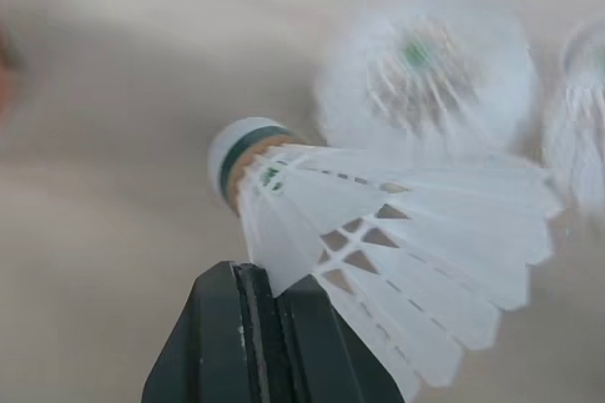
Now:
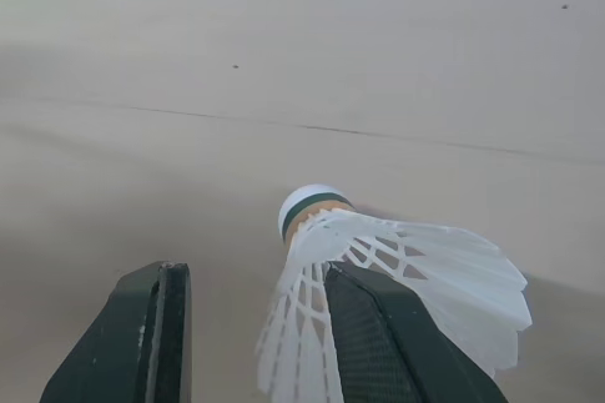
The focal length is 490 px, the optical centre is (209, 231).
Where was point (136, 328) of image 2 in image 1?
on the gripper
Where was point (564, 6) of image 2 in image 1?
out of view
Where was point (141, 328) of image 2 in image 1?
on the gripper
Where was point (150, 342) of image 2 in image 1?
on the gripper
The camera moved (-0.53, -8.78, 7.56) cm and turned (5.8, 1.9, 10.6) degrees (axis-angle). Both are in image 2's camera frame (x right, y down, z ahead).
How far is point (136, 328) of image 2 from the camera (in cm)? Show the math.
Same point in image 1: it moves with the camera, so can't triangulate
Estimated depth ≈ 6.8 cm
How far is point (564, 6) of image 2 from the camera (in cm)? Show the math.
Same point in image 1: out of view, so can't triangulate
Estimated depth ≈ 24.3 cm
